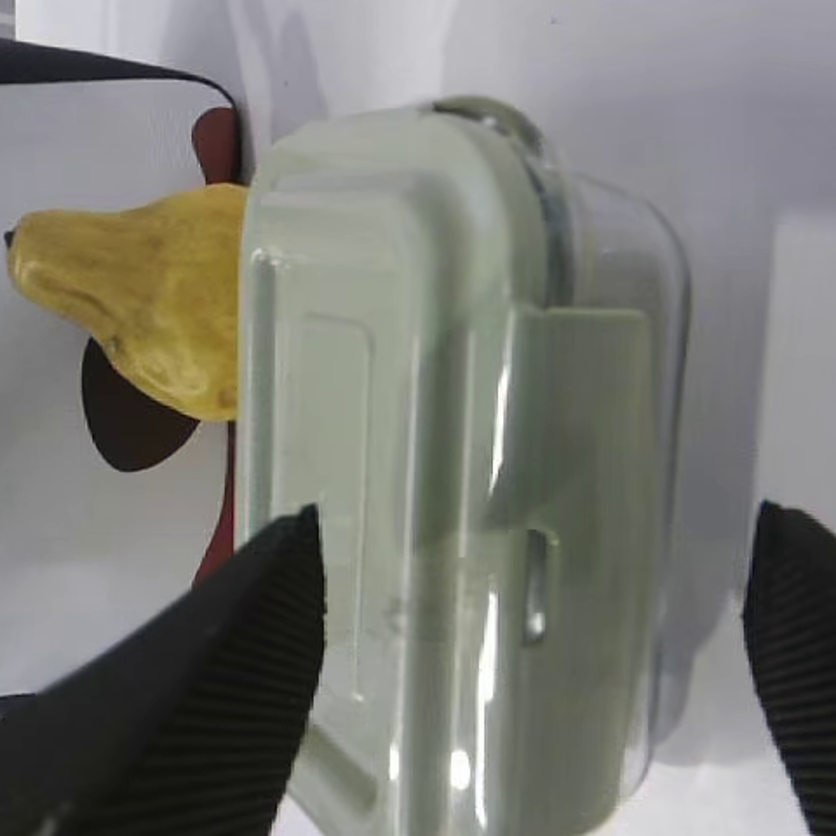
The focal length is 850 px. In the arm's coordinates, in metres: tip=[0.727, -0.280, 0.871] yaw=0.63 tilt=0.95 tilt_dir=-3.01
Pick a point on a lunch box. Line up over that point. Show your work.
Lunch box: at (467, 471)
Where the gripper would land: (578, 556)
Error right in the picture ~ -0.013 m
Error up in the picture ~ 0.012 m
Picture right, in the arm's axes = (cos(yaw), sin(yaw)) = (cos(0.63), sin(0.63)) = (0.808, 0.589)
Picture up, in the arm's axes = (-sin(yaw), cos(yaw)) = (-0.589, 0.808)
Move = error right * picture right + error up * picture up = -0.013 * (0.808, 0.589) + 0.012 * (-0.589, 0.808) = (-0.018, 0.002) m
Target = tip + move = (0.727, -0.280) + (-0.018, 0.002) = (0.709, -0.278) m
Distance to move = sqrt((-0.018)**2 + 0.002**2) = 0.018 m
Lined up before moving (within 0.02 m)? 0.018 < 0.02, so yes
